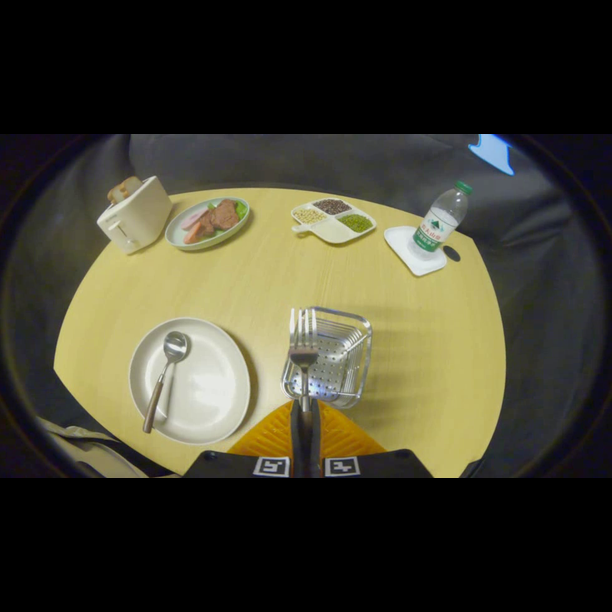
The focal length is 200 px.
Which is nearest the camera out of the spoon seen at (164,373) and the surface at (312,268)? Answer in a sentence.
That's the spoon seen at (164,373).
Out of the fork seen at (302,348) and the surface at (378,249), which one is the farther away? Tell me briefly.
The surface at (378,249).
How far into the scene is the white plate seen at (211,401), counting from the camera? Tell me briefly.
Roughly 24.0 centimetres.
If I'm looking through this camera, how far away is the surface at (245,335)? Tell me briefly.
Roughly 30.2 centimetres.
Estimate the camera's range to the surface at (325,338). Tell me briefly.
Estimated at 29.1 centimetres.
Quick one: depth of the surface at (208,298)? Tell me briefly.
About 33.0 centimetres from the camera.
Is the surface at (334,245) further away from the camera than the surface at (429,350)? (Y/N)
Y
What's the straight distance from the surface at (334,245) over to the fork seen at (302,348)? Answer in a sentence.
I'd say 30.1 centimetres.
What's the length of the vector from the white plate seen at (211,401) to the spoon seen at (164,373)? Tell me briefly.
Roughly 9.1 centimetres.
